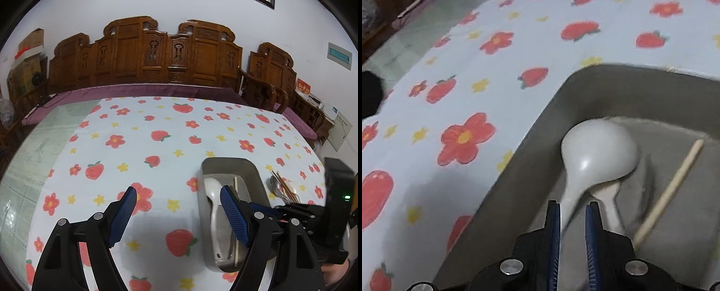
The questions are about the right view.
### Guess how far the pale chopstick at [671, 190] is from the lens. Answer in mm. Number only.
171

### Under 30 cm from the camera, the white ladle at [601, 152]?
yes

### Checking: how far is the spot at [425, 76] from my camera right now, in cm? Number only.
43.0

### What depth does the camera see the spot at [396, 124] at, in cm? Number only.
36.9

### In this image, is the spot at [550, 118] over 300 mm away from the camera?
no

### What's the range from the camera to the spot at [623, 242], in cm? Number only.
9.4

